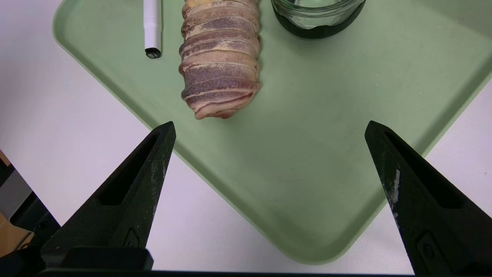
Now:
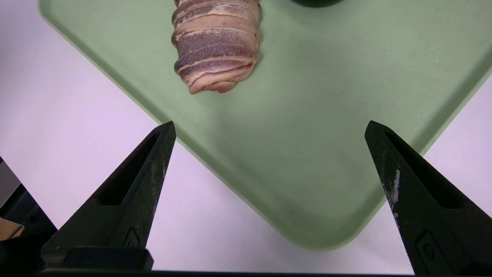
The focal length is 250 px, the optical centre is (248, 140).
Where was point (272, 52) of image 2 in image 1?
[271, 80]
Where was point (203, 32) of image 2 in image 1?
[208, 66]
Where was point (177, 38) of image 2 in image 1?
[184, 69]
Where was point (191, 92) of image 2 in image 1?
[197, 118]
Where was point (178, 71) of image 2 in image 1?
[185, 98]
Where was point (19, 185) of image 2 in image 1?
[30, 193]
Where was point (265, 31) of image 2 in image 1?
[264, 60]
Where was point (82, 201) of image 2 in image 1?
hidden
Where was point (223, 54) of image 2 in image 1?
[227, 87]
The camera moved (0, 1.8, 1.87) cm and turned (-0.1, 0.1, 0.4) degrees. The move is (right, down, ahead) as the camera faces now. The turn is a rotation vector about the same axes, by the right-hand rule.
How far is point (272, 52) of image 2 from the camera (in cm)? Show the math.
Match in image 1: (271, 80)
Lens distortion: small
Corrected for the turn = (271, 80) rotated by (0.1, -0.1, -0.4) degrees = (270, 79)
Parallax in y = 79 − 52 = 27 px
Pixels from centre = 79 − 140 = -61 px
Depth = (focal length × move down − pixels from centre × move ahead) ÷ parallax = (250 × 1.8 − (-61) × 1.87) ÷ 27 = (450 − (-114.07)) ÷ 27 = 564.07 ÷ 27 = 20.9 cm
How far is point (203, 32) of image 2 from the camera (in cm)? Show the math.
Match in image 1: (208, 66)
Lens distortion: small
Corrected for the turn = (208, 66) rotated by (0.1, -0.1, -0.4) degrees = (207, 66)
Parallax in y = 66 − 32 = 34 px
Pixels from centre = 66 − 140 = -74 px
Depth = (focal length × move down − pixels from centre × move ahead) ÷ parallax = (250 × 1.8 − (-74) × 1.87) ÷ 34 = (450 − (-138.38)) ÷ 34 = 588.38 ÷ 34 = 17.3 cm
